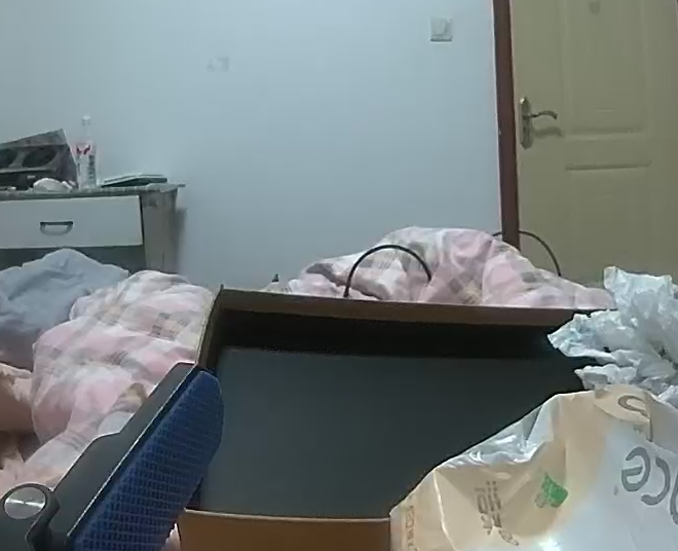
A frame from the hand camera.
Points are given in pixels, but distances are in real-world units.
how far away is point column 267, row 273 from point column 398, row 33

~1.03 metres

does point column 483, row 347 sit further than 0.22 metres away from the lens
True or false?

True

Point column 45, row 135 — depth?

~2.11 metres

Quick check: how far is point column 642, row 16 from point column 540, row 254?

~1.11 metres

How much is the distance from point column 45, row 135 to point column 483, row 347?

~2.13 metres

